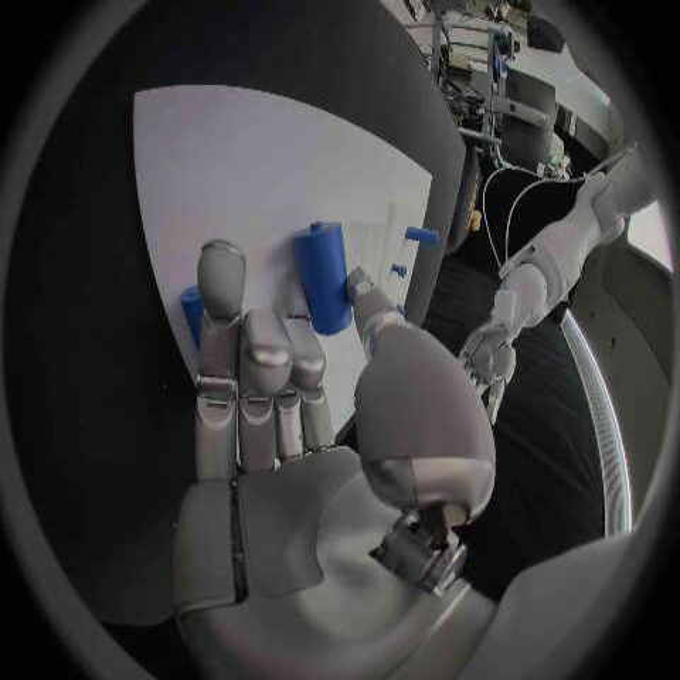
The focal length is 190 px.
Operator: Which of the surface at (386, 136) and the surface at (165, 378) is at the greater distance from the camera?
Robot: surface at (386, 136)
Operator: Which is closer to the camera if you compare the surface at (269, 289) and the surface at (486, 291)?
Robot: surface at (269, 289)
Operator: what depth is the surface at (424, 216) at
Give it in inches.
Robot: 12.0
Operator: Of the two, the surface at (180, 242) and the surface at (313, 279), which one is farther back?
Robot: surface at (313, 279)
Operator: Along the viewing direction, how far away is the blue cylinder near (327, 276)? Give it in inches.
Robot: 4.8
